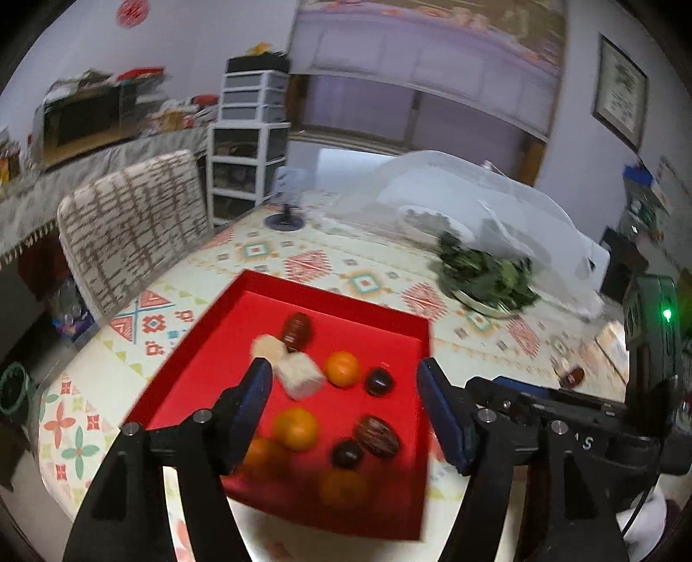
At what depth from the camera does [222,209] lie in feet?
4.75

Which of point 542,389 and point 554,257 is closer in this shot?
point 542,389

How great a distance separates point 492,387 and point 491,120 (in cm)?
163.4

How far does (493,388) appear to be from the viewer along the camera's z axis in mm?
145

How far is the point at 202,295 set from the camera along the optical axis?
1.015ft

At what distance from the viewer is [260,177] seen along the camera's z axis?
1278 millimetres

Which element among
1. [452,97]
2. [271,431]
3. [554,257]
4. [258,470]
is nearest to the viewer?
[258,470]

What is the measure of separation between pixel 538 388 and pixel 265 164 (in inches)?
56.71

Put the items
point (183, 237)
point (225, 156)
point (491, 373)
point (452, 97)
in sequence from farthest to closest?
point (225, 156)
point (452, 97)
point (183, 237)
point (491, 373)

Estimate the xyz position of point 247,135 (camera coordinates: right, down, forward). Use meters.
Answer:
(-0.518, -0.831, 1.167)

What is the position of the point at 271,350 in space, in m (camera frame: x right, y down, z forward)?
(-0.067, 0.054, 0.234)

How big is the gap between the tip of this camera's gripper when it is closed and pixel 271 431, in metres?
0.12

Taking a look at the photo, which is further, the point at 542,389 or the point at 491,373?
the point at 491,373

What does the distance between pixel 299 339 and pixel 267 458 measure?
0.13 meters

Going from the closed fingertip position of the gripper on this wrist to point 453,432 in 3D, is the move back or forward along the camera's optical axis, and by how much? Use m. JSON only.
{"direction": "back", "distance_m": 0.057}

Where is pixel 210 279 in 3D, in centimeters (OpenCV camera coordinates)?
(-18.7, -1.8, 33.8)

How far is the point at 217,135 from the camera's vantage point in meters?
1.19

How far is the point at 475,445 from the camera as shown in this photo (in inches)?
2.54

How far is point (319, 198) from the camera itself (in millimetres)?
649

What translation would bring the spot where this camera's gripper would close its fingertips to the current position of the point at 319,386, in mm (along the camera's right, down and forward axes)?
(-23, 50, 97)

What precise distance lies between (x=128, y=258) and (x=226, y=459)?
22.03 inches

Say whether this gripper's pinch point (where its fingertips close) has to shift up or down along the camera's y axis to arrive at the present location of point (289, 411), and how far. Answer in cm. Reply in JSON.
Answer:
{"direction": "down", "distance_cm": 5.7}

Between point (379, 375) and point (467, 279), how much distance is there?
248mm

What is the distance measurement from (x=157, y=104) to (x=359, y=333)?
1.64 metres

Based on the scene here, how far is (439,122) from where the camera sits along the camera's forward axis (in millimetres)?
1245

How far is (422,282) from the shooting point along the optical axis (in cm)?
42.2

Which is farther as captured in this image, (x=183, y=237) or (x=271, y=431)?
(x=183, y=237)
